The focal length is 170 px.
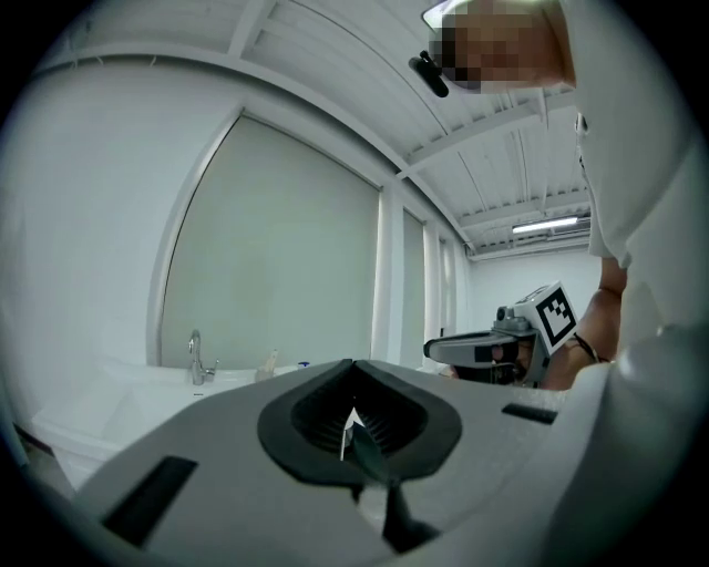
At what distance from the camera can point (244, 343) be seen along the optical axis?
836 millimetres

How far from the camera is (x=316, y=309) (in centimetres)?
117.3

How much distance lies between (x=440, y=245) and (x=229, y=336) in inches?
131.50

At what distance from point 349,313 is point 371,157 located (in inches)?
62.77

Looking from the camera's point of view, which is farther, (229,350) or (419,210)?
(419,210)

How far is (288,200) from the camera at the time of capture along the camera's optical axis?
1105mm

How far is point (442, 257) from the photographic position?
2931mm

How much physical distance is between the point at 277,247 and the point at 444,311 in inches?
108.54

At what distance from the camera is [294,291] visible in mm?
1080

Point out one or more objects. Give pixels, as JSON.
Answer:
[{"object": "tap", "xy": [195, 358]}]

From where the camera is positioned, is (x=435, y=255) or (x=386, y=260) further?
(x=435, y=255)

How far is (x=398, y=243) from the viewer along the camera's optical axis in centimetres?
166.1

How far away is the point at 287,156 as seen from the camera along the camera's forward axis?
111.2cm

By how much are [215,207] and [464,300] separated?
393.3 cm

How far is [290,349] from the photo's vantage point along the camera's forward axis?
3.340ft

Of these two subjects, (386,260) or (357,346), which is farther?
(386,260)

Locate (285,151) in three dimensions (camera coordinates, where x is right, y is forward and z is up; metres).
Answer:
(-0.561, 1.100, 1.076)

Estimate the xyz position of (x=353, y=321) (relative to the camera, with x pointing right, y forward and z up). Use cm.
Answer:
(0.0, 138.7, -33.4)
